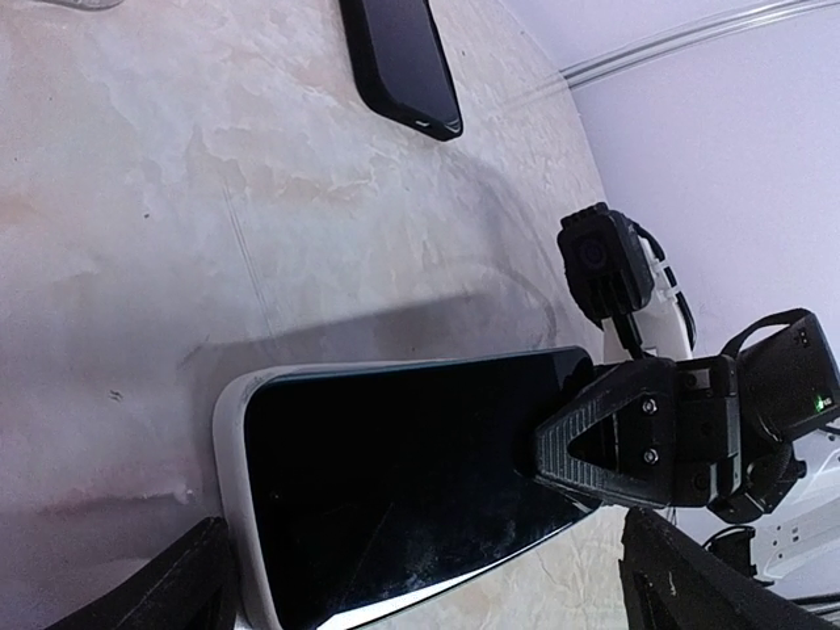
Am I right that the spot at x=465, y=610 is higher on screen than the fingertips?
No.
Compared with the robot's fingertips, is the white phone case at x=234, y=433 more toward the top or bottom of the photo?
Top.
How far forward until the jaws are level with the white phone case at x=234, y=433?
1.4 cm.
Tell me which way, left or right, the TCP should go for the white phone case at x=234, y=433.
Left.
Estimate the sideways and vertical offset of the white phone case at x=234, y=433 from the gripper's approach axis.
Left by 4.4 cm, up by 2.0 cm.
